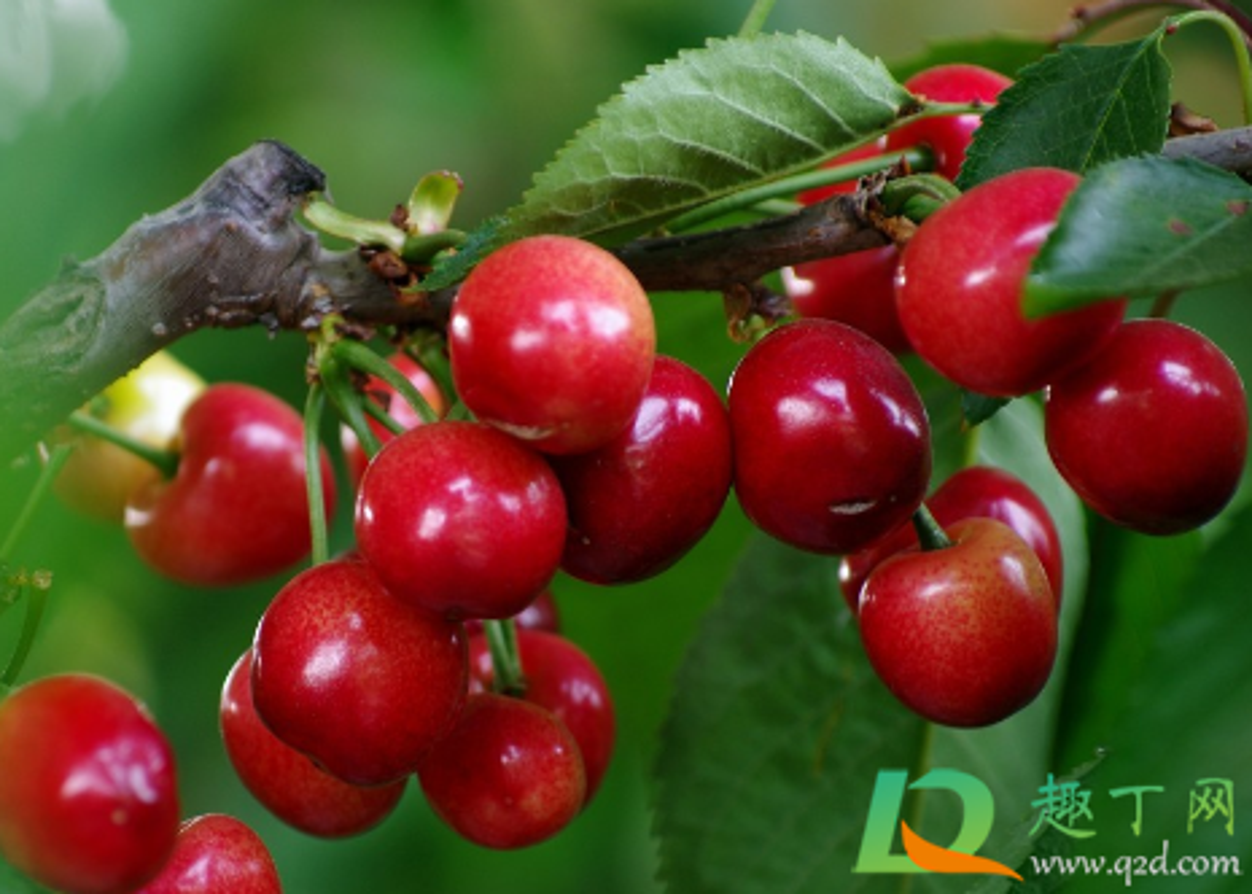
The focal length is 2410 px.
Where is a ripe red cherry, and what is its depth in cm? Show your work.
Pixel: (827, 437)
Endpoints: (795, 324), (857, 547)
Size in the image = √((857 - 795)² + (547 - 324)²) = 231 px
Real size ≈ 2.2 cm
Distance from the camera = focal length × real size / size in the image = 2410 × 2.2 / 231 = 23.0 cm
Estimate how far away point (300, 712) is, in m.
0.225
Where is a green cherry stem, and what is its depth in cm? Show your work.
Pixel: (316, 475)
Endpoints: (313, 383), (319, 564)
Size in the image = √((319 - 313)² + (564 - 383)²) = 181 px
Real size ≈ 1.8 cm
Distance from the camera = focal length × real size / size in the image = 2410 × 1.8 / 181 = 24.0 cm
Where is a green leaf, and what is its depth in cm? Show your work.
Pixel: (1075, 111)
Endpoints: (957, 179), (1169, 74)
Size in the image = √((1169 - 957)² + (179 - 74)²) = 237 px
Real size ≈ 2.3 cm
Distance from the camera = focal length × real size / size in the image = 2410 × 2.3 / 237 = 23.4 cm
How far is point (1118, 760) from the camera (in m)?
0.205
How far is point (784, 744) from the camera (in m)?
0.310
